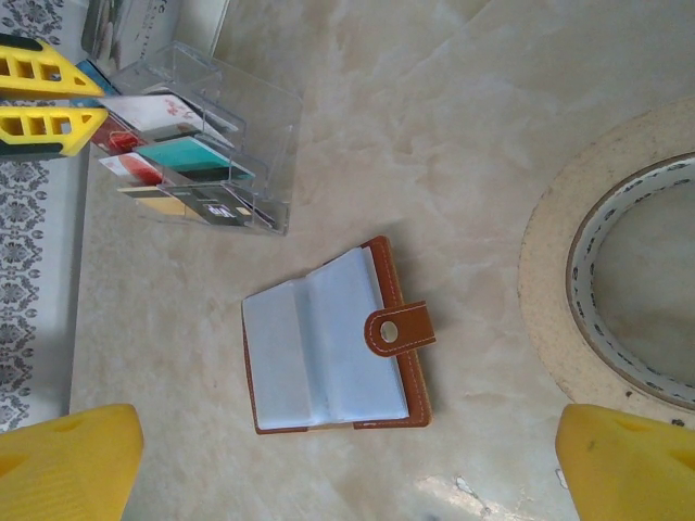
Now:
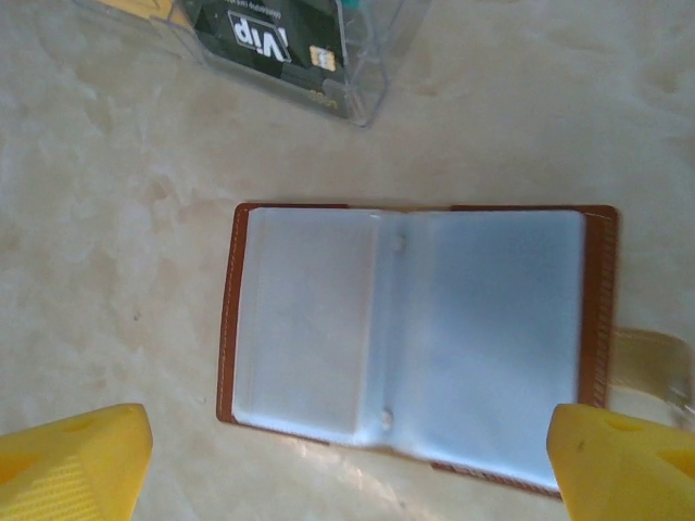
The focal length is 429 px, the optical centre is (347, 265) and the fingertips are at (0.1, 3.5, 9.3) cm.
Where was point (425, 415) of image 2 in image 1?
[340, 394]
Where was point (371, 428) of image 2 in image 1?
[319, 412]
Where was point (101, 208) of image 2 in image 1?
[190, 326]
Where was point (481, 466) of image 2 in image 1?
[369, 417]
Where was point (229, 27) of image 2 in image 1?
[208, 210]
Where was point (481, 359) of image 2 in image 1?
[353, 349]
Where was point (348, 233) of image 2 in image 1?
[282, 298]
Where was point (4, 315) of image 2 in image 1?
[161, 405]
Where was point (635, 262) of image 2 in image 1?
[422, 260]
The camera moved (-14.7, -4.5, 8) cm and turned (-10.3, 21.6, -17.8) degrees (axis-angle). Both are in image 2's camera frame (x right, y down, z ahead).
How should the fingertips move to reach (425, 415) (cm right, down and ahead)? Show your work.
Same point in image 1: (340, 394)
Lens distortion: small
With the camera's turn undone = (340, 394) rotated by (10.3, -21.6, 17.8) degrees = (144, 287)
Parallax in x = 144 − 425 = -281 px
Pixels from centre = 144 − 347 = -203 px
Depth = (focal length × move right − pixels from centre × move ahead) / parallax = (429 × (-14.7) − (-203) × 8) / (-281) = (-6306.3 − (-1624)) / (-281) = -4682.3 / (-281) = 16.7 cm
Right of the camera = (x − centre x) × depth / focal length = (425 − 347) × 16.7 / 429 = 3.0 cm
Down from the camera = (y − centre y) × depth / focal length = (415 − 265) × 16.7 / 429 = 5.8 cm
From the fingertips = (right, down, depth) − fingertips = (3.0, 5.8, 16.7) − (0.1, 3.5, 9.3) = (2.9, 2.3, 7.4) cm
Between the fingers? no
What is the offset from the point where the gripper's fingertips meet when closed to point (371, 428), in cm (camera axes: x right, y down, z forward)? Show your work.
Same point in image 1: (319, 412)
Lens distortion: small
With the camera's turn undone = (319, 412) rotated by (10.3, -21.6, 17.8) degrees = (114, 300)
Parallax in x = 114 − 371 = -257 px
Pixels from centre = 114 − 347 = -233 px
Depth = (focal length × move right − pixels from centre × move ahead) / parallax = (429 × (-14.7) − (-233) × 8) / (-257) = (-6306.3 − (-1864)) / (-257) = -4442.3 / (-257) = 17.3 cm
Right of the camera = (x − centre x) × depth / focal length = (371 − 347) × 17.3 / 429 = 1.0 cm
Down from the camera = (y − centre y) × depth / focal length = (428 − 265) × 17.3 / 429 = 6.6 cm
From the fingertips = (right, down, depth) − fingertips = (1.0, 6.6, 17.3) − (0.1, 3.5, 9.3) = (0.9, 3.1, 8.0) cm
Between the fingers? no
